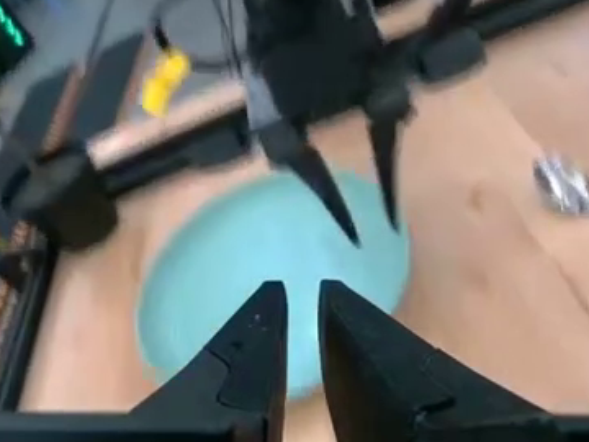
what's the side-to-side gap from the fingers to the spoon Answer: Right: 233 mm.
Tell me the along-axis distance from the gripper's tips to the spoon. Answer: About 300 mm.
